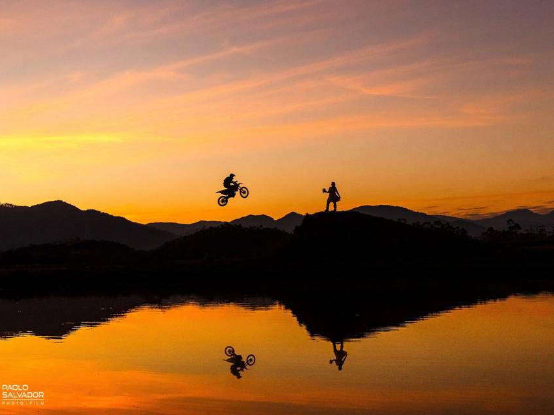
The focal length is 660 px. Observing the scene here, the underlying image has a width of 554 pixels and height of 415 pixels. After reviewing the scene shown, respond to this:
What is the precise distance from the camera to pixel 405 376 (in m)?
18.6

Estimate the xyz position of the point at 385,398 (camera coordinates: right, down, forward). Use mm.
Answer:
(2649, 4672, 16119)

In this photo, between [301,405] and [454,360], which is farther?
[454,360]

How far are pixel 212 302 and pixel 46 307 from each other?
1064 centimetres

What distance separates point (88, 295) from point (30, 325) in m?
16.4

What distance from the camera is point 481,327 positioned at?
2684 centimetres

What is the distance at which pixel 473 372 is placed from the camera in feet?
61.9

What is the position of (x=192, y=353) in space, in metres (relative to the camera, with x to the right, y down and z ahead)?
(-3.04, 5.27, 23.79)

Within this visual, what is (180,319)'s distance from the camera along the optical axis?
33.6 meters

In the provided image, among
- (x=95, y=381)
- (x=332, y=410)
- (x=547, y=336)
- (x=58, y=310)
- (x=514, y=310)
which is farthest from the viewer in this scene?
(x=58, y=310)

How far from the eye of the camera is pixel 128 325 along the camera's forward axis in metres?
32.1

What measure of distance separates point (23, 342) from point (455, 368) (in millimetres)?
17677

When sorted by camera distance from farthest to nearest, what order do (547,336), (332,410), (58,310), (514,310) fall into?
1. (58,310)
2. (514,310)
3. (547,336)
4. (332,410)

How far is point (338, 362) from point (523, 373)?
219 inches

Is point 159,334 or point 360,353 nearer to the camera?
point 360,353

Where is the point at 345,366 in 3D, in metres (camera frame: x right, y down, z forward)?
(2.11, 4.88, 20.28)

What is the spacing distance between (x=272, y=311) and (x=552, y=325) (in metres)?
14.0

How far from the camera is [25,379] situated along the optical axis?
20.0 metres

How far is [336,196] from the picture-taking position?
5993 cm

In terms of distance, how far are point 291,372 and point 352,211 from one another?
44639mm

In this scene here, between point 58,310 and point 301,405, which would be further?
point 58,310

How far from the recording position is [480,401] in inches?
613

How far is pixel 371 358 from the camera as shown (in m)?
21.2
